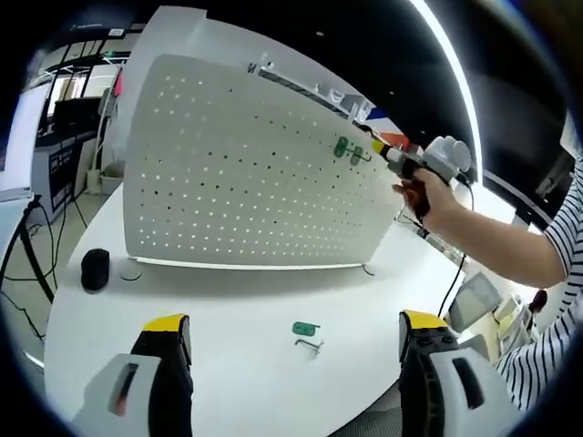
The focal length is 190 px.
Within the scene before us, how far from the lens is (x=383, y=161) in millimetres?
433

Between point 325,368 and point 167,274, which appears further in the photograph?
point 167,274

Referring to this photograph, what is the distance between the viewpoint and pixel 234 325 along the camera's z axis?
0.921 feet

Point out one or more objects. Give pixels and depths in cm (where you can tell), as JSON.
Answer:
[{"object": "cable", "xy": [454, 285]}, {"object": "round white table", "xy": [228, 309], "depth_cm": 30.4}, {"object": "white perforated mounting plate", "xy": [246, 173], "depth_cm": 30.9}, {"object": "loose green hook", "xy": [306, 329], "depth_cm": 31.9}]

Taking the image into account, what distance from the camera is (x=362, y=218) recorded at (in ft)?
1.670

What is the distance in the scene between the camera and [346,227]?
0.498m

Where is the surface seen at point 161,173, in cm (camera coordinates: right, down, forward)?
(-20.5, -8.1, 24.2)

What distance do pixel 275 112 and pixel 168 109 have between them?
0.169 metres

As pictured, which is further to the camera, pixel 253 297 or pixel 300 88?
pixel 300 88

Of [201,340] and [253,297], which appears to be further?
[253,297]

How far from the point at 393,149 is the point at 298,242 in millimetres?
288

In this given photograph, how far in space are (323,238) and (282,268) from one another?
0.127 m

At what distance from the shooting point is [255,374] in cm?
21.3

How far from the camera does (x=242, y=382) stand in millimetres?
194

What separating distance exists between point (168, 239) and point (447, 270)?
161.3 cm

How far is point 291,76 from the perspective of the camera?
2269 millimetres

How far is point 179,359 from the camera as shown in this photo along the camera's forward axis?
5.9 cm

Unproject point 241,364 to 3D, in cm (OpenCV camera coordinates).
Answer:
(-7.5, 20.3, 22.1)
